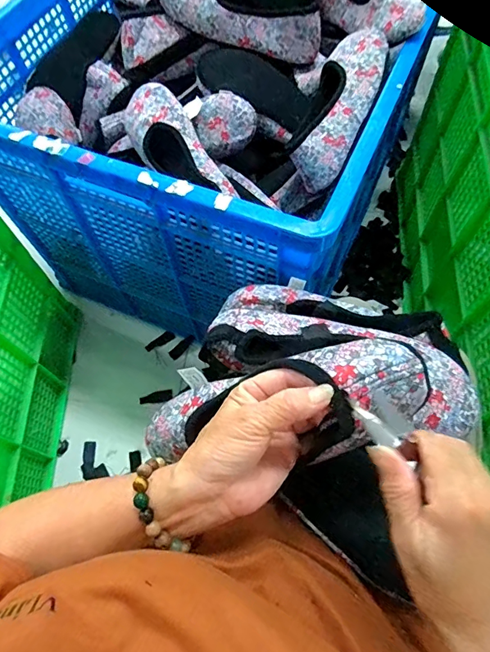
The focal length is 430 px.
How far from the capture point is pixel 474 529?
22.8 centimetres

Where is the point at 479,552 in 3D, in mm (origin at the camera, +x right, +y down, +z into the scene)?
(124, 120, 228)

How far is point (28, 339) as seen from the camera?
829 mm

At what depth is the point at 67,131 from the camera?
786 millimetres

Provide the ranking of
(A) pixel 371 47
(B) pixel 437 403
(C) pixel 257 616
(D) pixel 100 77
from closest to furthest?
(C) pixel 257 616 → (B) pixel 437 403 → (A) pixel 371 47 → (D) pixel 100 77

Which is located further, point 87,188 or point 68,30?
point 68,30

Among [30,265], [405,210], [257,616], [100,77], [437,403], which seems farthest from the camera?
[405,210]

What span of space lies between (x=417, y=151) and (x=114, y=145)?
30.22 inches

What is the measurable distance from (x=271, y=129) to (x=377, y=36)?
0.203 metres

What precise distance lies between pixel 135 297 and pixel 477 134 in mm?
726

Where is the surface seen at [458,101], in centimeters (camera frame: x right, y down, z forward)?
(41.1, -43.2, 82.9)

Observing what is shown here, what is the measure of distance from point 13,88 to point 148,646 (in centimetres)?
90.6

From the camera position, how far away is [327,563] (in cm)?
33.8

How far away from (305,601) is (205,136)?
61.7cm

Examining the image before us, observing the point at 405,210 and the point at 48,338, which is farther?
the point at 405,210

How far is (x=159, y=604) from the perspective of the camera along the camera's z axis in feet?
0.717

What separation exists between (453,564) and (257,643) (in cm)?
11.1

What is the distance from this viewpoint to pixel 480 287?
68.9cm

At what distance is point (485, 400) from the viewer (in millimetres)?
628

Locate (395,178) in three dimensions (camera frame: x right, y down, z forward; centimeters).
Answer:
(43.5, -42.7, 124.2)

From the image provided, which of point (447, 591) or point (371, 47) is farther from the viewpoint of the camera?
point (371, 47)

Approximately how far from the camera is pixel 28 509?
0.320 m

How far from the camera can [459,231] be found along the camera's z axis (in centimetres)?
77.2
